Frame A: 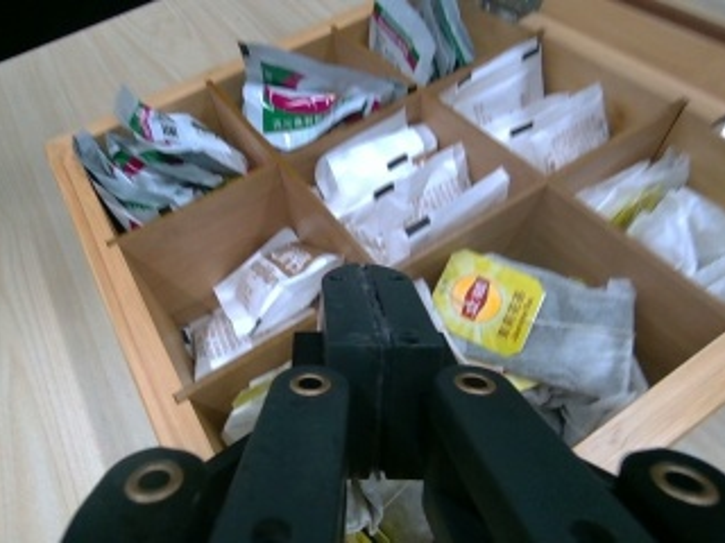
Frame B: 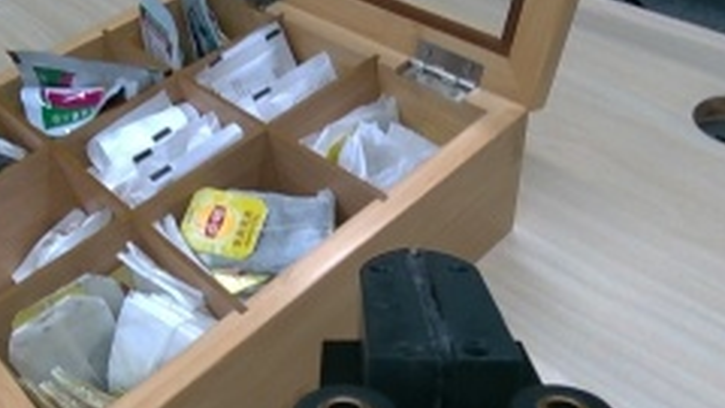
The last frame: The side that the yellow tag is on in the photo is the left.
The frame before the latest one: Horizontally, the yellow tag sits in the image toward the right.
